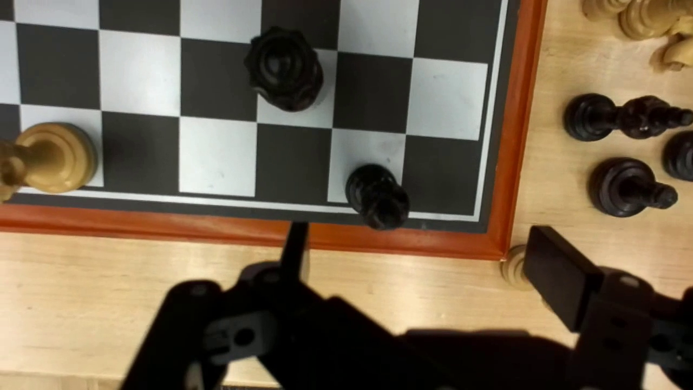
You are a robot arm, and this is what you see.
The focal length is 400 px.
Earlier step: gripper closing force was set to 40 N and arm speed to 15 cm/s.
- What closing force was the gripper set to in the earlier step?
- 40 N
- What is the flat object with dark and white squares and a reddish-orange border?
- A chessboard
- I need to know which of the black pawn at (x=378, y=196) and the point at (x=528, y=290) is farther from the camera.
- the point at (x=528, y=290)
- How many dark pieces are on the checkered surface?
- Two
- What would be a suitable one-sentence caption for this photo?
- A black gripper hovers near the edge of a chessboard, with more chess pieces lying on the wooden table beside it.
